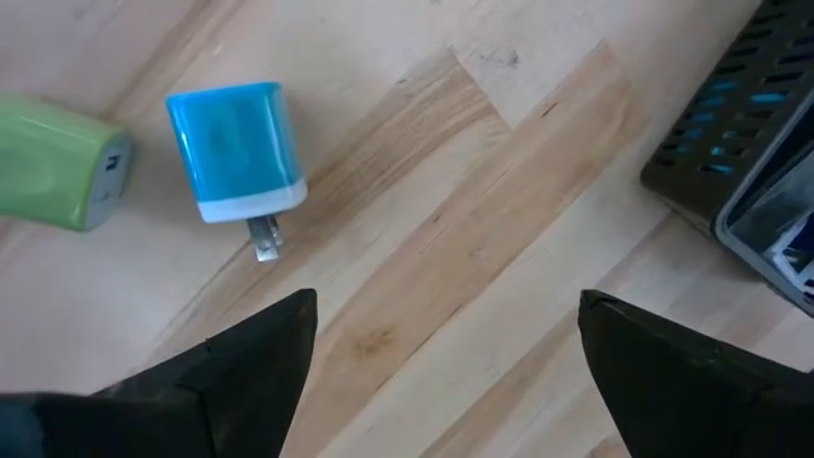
If the blue charger block at 230,120 were moved to the other side of the green charger block at 66,153, which way would it travel in the picture, right or left?
left

If a strip of tape covers one side edge of the picture far enough to hide the blue charger block at 230,120 but not the green charger block at 66,153, which edge is it on: right or left?
right

